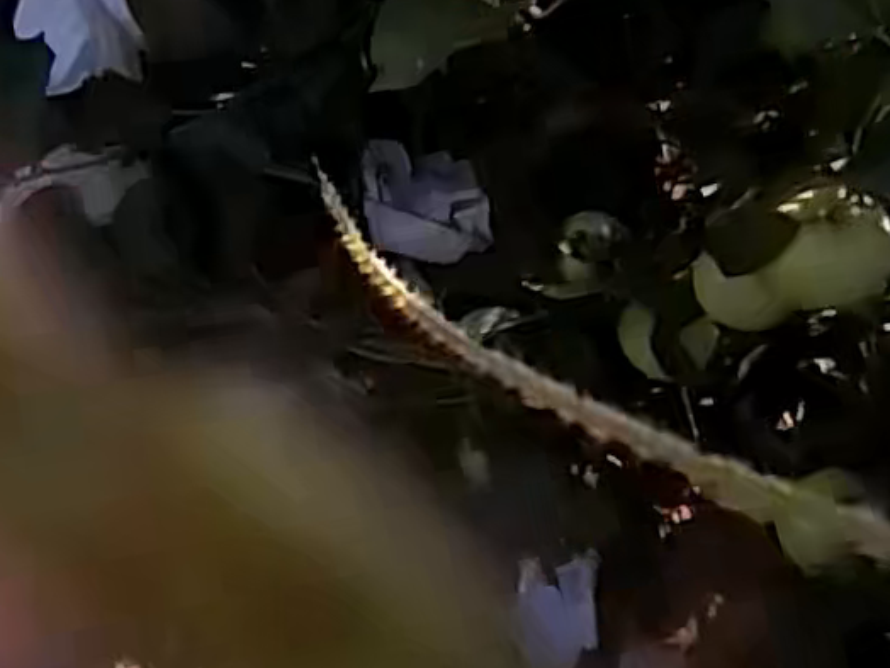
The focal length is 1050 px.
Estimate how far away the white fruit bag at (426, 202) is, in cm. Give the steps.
Edge pixels: (363, 202), (489, 202)
True span ≈ 9.9 cm
Apparent span = 489 - 363 = 126 px
Depth = focal length * true span / apparent span = 1050 * 9.9 / 126 = 82.5 cm
